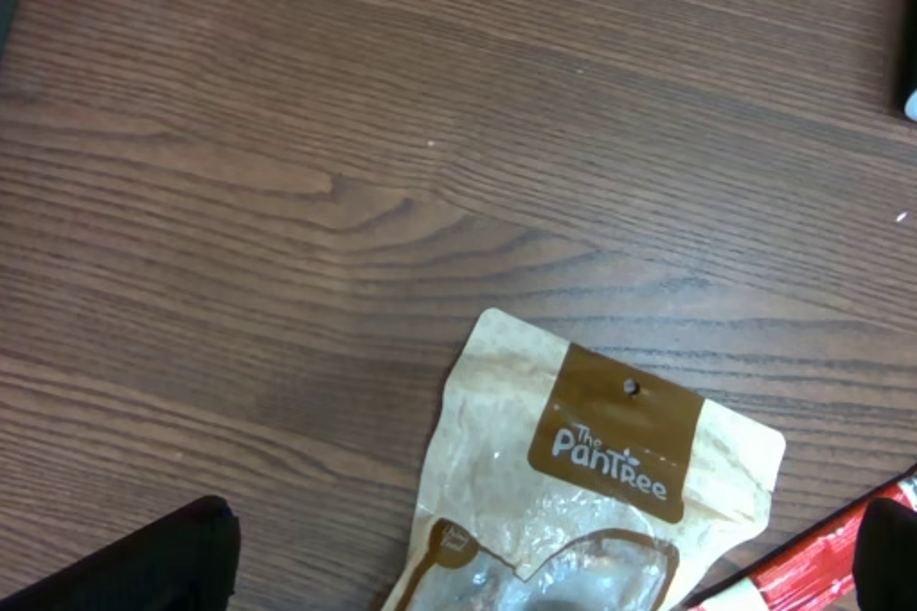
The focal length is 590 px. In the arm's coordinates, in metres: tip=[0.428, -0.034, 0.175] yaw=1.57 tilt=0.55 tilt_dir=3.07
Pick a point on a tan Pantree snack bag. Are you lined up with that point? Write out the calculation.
Tan Pantree snack bag: at (599, 475)
Spot straight below the gripper: (520, 436)
Gap right in the picture: about 0.034 m
Gap up in the picture: about -0.016 m
Picture right, in the arm's axes = (cos(yaw), sin(yaw)) = (cos(1.57), sin(1.57)) = (0.001, 1.000)
Picture up, in the arm's axes = (-sin(yaw), cos(yaw)) = (-1.000, 0.001)
Move = gap right * picture right + gap up * picture up = 0.034 * (0.001, 1.000) + (-0.016) * (-1.000, 0.001) = (0.016, 0.034) m
Target = tip + move = (0.428, -0.034) + (0.016, 0.034) = (0.444, 0.000) m
Distance to move = sqrt(0.016^2 + 0.034^2) = 0.038 m
Lined up (within 0.02 m)? 0.038 >= 0.02, so no
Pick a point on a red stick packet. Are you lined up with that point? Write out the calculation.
Red stick packet: at (795, 583)
Spot straight below the gripper: (520, 436)
Gap right in the picture: about 0.127 m
Gap up in the picture: about -0.068 m
Picture right, in the arm's axes = (cos(yaw), sin(yaw)) = (cos(1.57), sin(1.57)) = (0.001, 1.000)
Picture up, in the arm's axes = (-sin(yaw), cos(yaw)) = (-1.000, 0.001)
Move = gap right * picture right + gap up * picture up = 0.127 * (0.001, 1.000) + (-0.068) * (-1.000, 0.001) = (0.068, 0.127) m
Target = tip + move = (0.428, -0.034) + (0.068, 0.127) = (0.496, 0.093) m
Distance to move = sqrt(0.068^2 + 0.127^2) = 0.144 m
Lined up (within 0.02 m)? 0.144 >= 0.02, so no
